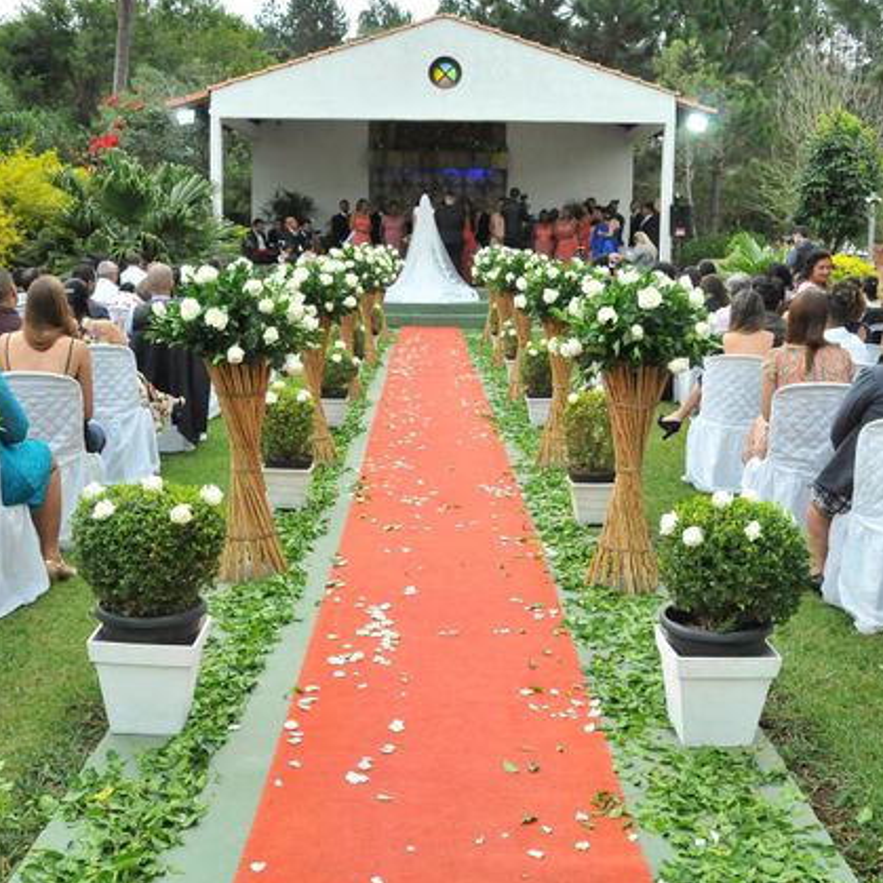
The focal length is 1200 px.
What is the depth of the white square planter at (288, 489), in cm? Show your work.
Opposite edges: (264, 480), (312, 480)
Physical size ≈ 33.0 cm
Size in the image = 312 − 264 = 48 px
Depth = focal length × physical size / size in the image = 1200 × 33.0 / 48 = 825.0 cm
